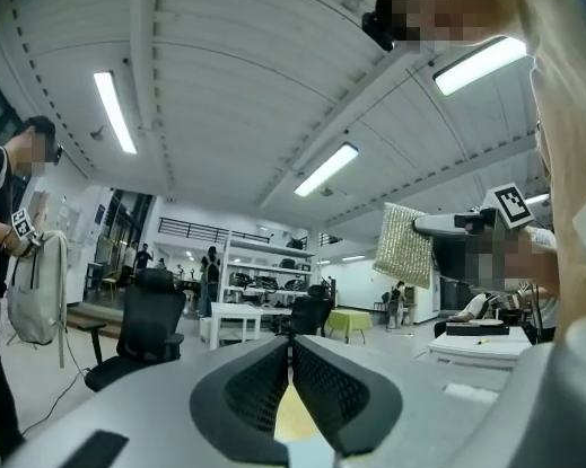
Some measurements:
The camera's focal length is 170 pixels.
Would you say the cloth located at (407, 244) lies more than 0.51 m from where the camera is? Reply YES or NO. NO
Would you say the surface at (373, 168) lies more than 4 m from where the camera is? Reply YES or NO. NO
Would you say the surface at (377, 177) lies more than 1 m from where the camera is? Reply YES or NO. YES
